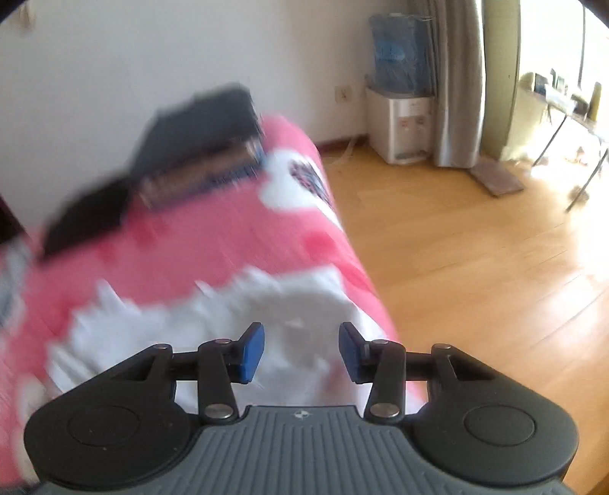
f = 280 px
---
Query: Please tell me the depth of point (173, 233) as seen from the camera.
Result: 0.417 m
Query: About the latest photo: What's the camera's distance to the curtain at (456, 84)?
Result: 0.888 m
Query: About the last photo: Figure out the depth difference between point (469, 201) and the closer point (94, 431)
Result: 1.038 m
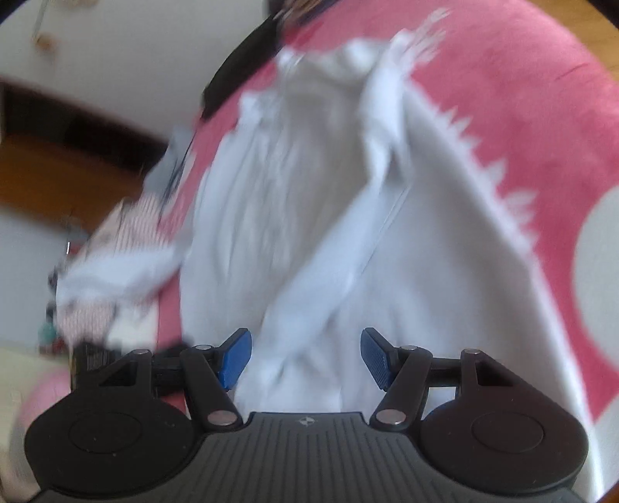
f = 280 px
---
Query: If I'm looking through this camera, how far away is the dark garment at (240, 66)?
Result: 0.544 m
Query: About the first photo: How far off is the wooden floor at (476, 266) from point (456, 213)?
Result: 0.282 m
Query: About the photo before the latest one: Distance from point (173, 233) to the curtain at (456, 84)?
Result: 1.200 m
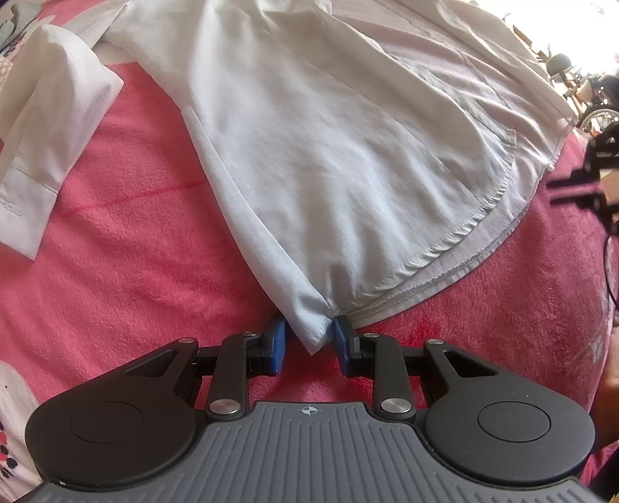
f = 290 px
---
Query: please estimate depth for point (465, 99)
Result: 0.211 m
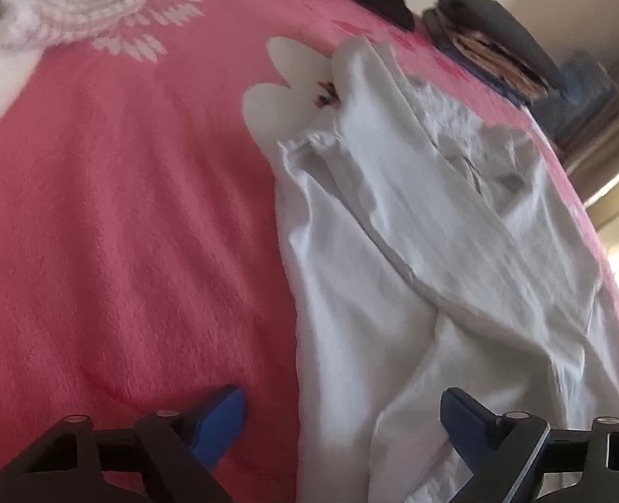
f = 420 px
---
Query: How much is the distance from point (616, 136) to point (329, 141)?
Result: 1.660 m
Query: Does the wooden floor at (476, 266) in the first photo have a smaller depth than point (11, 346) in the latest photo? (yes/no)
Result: No
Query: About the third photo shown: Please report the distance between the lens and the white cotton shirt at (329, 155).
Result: 0.160 m
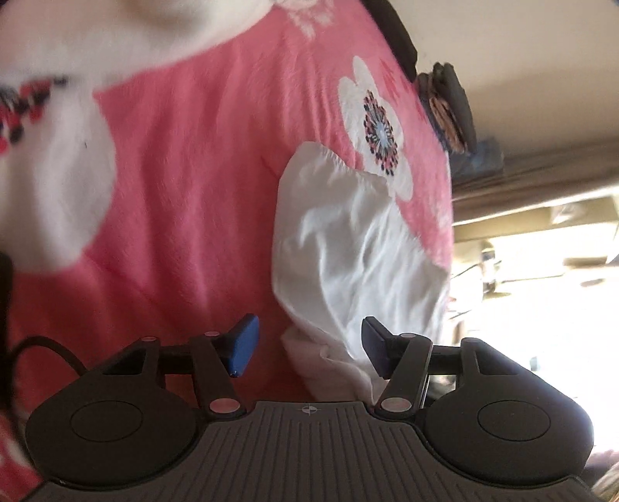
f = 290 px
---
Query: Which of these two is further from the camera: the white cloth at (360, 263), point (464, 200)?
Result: Point (464, 200)
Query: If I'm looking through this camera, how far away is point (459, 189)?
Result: 1.673 m
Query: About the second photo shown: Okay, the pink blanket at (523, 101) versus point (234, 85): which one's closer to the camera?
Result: The pink blanket at (523, 101)
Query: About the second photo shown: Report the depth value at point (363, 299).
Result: 0.197 m
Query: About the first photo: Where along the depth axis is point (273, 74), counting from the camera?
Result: 1.060 m
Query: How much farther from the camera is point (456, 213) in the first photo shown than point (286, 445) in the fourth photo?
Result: 0.898 m
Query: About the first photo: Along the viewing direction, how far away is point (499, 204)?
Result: 1.035 m
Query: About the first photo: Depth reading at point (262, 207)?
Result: 0.414 m
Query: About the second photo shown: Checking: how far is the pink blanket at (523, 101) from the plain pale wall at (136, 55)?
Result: 1.759 m
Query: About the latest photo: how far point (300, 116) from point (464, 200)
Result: 1.766 m
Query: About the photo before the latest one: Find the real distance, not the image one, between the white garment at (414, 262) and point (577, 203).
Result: 0.482 m
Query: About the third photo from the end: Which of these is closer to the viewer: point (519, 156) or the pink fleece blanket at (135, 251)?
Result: The pink fleece blanket at (135, 251)
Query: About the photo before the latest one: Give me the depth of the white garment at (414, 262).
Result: 0.245 m
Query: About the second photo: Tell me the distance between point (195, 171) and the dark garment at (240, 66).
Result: 0.275 m
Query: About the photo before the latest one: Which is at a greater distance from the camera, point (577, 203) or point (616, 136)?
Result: Point (616, 136)
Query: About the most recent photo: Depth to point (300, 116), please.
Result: 0.230 m
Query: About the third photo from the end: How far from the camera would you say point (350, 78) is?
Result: 0.190 m
